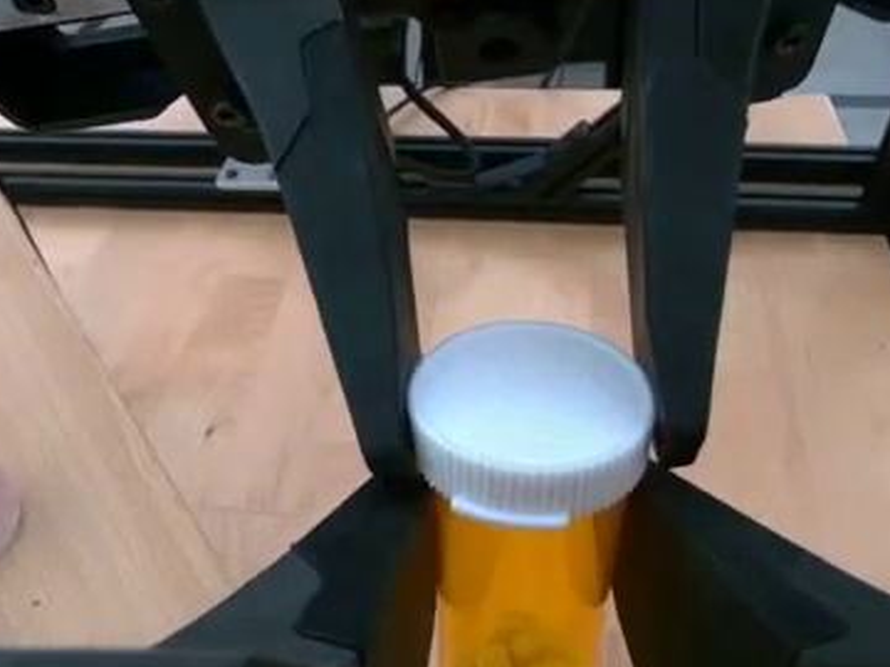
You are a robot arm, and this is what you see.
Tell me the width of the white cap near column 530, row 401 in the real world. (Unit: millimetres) 26 mm
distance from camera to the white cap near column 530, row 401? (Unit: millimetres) 88 mm
